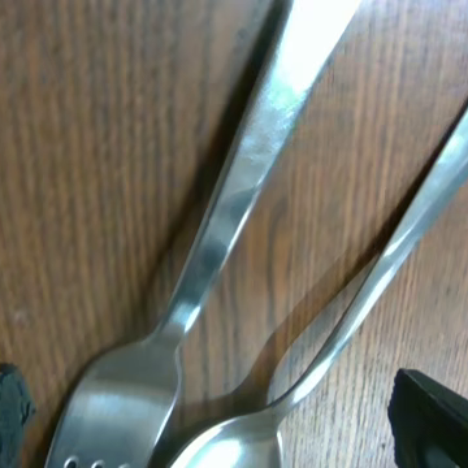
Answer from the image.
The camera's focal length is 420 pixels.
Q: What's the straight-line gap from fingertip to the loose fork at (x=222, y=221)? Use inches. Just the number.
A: 1.5
